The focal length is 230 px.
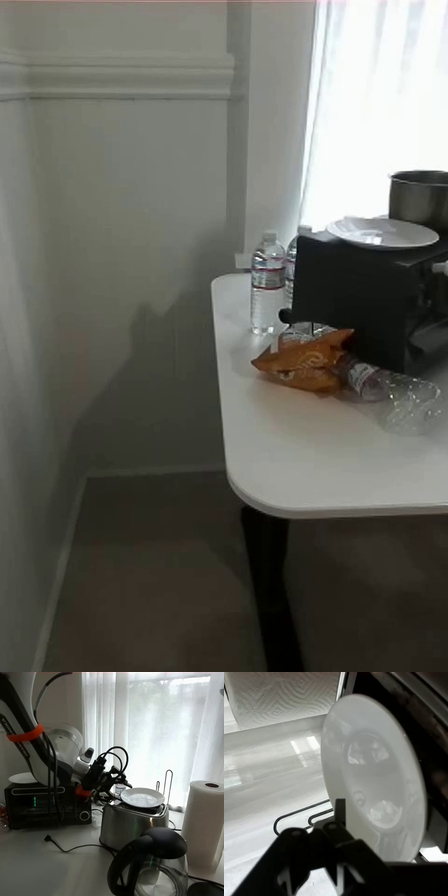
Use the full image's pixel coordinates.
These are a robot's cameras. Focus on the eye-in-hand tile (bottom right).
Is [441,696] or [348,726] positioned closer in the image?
[441,696]

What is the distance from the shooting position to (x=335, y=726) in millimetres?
236

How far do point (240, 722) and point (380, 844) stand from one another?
23.4 centimetres

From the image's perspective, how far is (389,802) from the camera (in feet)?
0.678

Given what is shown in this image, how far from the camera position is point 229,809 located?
636 mm

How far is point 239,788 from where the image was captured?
0.666 m

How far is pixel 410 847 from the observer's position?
0.580 feet

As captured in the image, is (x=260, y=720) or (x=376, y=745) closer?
(x=376, y=745)

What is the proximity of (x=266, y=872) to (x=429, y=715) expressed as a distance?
134 millimetres

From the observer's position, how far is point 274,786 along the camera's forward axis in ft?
2.255

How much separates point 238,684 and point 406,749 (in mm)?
217

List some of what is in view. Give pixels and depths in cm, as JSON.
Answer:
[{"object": "plate", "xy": [374, 775], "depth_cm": 21.6}]

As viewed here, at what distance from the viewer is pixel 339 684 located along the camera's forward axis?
241mm

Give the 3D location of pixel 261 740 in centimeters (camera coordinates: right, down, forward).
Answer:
(-24.2, -14.1, 75.1)

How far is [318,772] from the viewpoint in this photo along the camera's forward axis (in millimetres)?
739

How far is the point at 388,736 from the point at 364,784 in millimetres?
77

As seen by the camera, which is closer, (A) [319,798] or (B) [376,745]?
(B) [376,745]

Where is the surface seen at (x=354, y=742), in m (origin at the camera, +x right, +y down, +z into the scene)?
(0.019, -0.041, 0.223)
